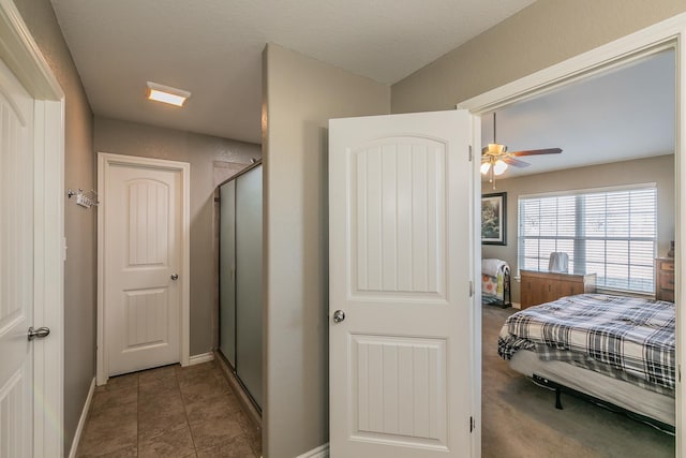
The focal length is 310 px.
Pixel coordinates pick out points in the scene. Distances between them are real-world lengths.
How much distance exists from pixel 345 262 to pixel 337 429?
0.92 metres

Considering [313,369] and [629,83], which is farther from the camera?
[629,83]

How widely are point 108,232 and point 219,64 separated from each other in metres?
1.93

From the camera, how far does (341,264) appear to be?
1688mm

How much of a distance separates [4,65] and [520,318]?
356 cm

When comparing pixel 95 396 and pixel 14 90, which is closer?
pixel 14 90

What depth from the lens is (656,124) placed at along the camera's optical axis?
3008 millimetres

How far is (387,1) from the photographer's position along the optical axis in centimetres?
140

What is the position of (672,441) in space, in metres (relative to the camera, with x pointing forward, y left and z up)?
(2.04, -2.19, -1.41)

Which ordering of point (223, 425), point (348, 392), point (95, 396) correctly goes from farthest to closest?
point (95, 396)
point (223, 425)
point (348, 392)

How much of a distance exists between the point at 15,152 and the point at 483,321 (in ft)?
17.5

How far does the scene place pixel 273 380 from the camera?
1675mm

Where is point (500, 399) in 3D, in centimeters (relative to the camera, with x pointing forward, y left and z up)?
(256, -131, -142)

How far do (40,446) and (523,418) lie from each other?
9.41ft

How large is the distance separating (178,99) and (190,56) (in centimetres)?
56

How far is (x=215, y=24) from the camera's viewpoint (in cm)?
154

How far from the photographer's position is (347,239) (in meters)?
1.68

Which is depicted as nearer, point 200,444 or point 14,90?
point 14,90

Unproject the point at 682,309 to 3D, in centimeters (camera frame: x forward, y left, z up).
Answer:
(103, -113, -27)

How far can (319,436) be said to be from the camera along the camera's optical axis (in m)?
1.81

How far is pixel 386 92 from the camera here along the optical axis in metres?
2.21

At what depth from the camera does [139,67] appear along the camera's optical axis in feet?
6.34

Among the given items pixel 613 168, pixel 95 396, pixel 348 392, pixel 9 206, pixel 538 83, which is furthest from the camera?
pixel 613 168
